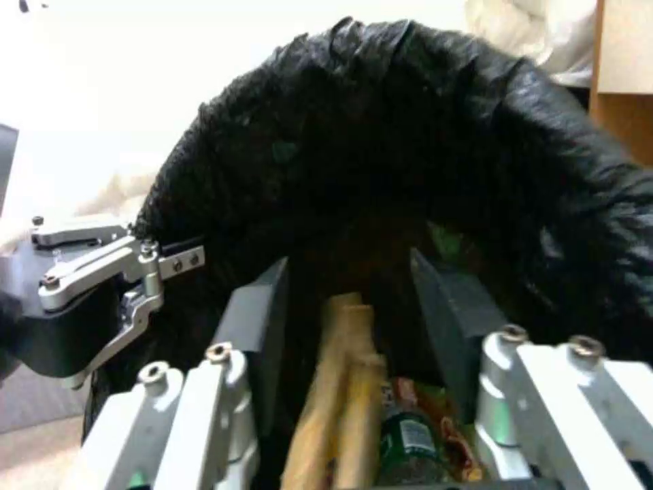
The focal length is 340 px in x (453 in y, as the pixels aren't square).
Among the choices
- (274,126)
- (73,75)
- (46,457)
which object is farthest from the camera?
(46,457)

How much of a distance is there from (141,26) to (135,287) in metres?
0.429

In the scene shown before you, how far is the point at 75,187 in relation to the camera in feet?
1.659

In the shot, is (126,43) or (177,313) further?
(126,43)

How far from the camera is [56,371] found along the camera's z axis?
164mm

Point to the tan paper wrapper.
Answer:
[340,381]

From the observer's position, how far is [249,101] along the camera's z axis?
0.192 meters

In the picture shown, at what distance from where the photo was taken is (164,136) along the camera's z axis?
1.657 ft

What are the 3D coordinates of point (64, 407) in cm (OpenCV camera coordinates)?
(-51.9, 24.9, 66.5)

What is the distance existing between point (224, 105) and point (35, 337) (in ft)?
0.416

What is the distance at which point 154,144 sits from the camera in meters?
0.505

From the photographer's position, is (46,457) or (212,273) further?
(46,457)

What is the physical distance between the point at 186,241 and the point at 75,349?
3.01 inches

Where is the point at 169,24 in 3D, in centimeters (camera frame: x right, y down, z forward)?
(-23.3, -24.3, 50.1)

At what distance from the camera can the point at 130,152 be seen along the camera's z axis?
0.503 metres

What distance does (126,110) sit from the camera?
495 millimetres

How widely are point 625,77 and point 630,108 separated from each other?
0.292 ft

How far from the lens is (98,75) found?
489mm

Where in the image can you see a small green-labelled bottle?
(408, 435)
